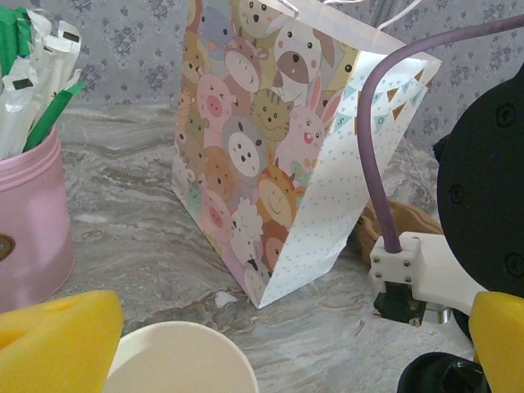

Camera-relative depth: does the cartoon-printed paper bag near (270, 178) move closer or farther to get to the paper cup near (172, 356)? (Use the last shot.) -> closer
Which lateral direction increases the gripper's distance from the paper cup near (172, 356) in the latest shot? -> right
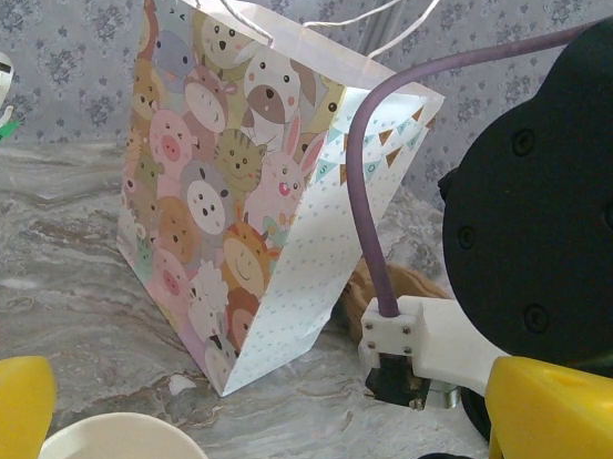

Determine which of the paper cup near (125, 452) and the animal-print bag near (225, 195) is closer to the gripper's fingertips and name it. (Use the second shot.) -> the paper cup
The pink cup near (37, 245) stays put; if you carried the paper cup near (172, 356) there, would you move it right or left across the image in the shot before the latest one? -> left
